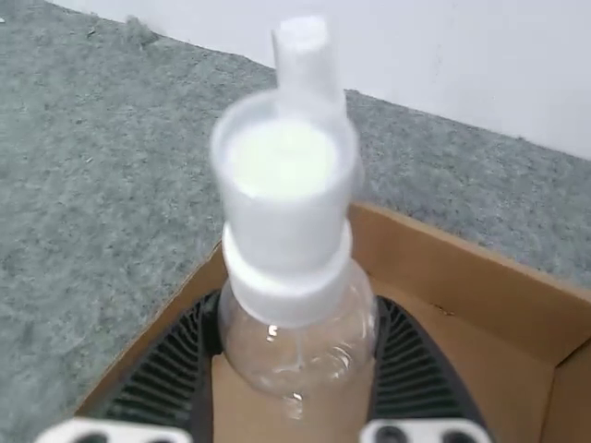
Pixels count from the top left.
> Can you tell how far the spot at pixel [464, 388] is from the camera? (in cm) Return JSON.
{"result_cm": 8.7}
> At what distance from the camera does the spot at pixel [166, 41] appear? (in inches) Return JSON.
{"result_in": 15.5}
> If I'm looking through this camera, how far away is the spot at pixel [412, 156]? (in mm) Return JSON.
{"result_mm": 298}
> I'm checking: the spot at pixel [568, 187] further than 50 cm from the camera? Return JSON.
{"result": false}
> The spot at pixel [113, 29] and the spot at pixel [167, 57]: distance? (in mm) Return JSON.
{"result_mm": 80}
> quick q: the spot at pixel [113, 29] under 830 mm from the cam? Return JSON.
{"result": true}
